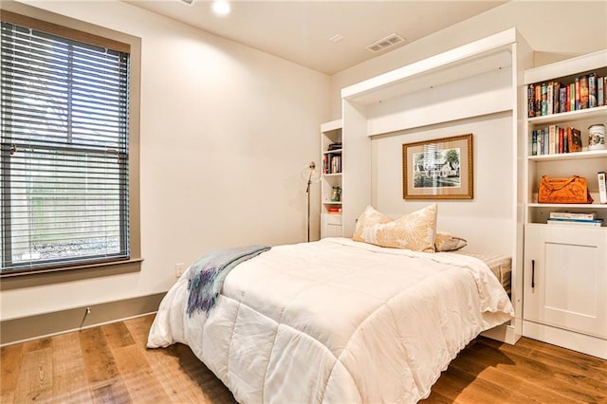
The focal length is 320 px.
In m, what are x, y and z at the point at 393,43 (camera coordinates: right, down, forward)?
(1.00, -1.77, 3.55)

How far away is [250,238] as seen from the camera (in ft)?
12.0

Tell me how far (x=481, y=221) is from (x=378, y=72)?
84.1 inches

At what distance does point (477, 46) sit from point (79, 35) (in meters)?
3.22

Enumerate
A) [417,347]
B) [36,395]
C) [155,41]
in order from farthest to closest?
[155,41] → [36,395] → [417,347]

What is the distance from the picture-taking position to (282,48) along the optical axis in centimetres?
371

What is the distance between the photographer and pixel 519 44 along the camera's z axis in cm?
238

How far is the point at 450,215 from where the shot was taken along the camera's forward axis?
320cm

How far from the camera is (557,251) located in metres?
2.31

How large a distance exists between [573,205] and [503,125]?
90 centimetres

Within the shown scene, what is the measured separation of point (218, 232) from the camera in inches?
135

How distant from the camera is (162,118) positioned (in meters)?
3.04

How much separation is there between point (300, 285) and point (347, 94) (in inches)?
104

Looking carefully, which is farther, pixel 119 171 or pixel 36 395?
pixel 119 171

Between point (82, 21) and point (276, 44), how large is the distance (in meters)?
1.83

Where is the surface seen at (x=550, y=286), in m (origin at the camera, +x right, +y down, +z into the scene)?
(1.82, 0.63, 2.34)

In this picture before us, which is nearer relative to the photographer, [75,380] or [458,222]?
[75,380]

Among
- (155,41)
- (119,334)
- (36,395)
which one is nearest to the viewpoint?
(36,395)

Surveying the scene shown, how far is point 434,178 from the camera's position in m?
3.30

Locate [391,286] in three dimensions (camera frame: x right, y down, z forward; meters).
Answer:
(0.43, 0.42, 1.58)

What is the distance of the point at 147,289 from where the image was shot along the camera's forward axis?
2.99 m

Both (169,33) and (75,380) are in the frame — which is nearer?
(75,380)

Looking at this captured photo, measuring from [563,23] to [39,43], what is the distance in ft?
13.6
